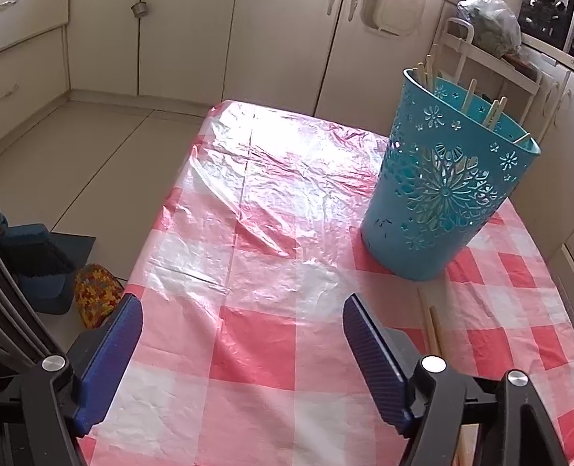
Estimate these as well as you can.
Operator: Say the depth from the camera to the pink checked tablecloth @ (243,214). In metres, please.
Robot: Around 0.332 m.
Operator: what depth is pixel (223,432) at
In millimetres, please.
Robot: Pixel (223,432) sits about 179 mm away.
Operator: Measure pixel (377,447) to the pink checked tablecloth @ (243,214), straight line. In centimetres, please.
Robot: About 25.3 cm apart.
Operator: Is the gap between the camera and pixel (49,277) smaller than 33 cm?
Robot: no
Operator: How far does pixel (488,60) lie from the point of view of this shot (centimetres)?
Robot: That's 85.8 cm.
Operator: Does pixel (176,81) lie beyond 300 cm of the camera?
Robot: no
